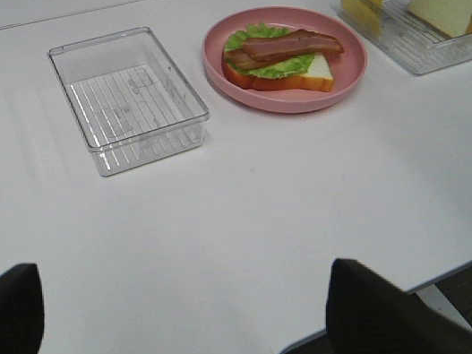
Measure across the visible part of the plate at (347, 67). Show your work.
Real size: about 20.3 cm
Opposite edges: (203, 60), (366, 60)
Size in the image = 366 - 203 = 163 px
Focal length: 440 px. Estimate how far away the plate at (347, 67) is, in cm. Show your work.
Depth = focal length * real size / size in the image = 440 * 20.3 / 163 = 54.8 cm
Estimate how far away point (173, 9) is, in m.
0.698
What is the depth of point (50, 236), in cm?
42.3
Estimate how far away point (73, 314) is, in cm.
37.2
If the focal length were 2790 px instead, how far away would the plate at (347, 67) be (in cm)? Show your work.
Depth = focal length * real size / size in the image = 2790 * 20.3 / 163 = 347.5 cm
